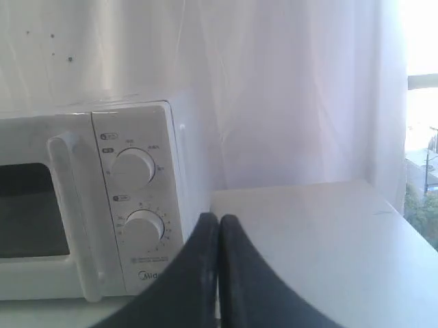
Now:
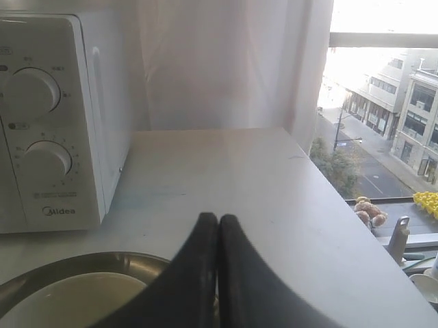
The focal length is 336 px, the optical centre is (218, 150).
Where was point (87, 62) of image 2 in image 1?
[176, 137]
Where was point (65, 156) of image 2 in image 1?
[159, 223]
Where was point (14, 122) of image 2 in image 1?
[117, 195]
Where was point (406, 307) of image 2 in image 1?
out of view
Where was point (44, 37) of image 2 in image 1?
[142, 122]
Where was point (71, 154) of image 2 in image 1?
[163, 220]
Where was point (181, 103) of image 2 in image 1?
[255, 161]
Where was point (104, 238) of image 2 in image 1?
hidden
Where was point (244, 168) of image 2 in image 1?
[327, 226]
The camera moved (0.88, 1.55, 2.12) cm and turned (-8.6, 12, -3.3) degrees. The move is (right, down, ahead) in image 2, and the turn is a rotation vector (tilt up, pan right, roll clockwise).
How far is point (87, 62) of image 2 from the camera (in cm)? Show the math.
Match in image 1: (176, 137)
Lens distortion: small
Corrected for the turn = (176, 137) rotated by (8.6, -12, 3.3) degrees = (102, 79)
Disparity in y = 79 - 62 = 17 px
Pixels from centre = 79 - 150 = -71 px
Depth = (focal length * move down - pixels from centre * move ahead) / disparity = (336 * 1.55 - (-71) * 2.12) / 17 = (520.8 - (-150.52)) / 17 = 671.32 / 17 = 39.5 cm
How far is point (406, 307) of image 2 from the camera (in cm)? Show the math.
Match in image 1: out of view, so can't triangulate
Depth by eye: about 34.8 cm
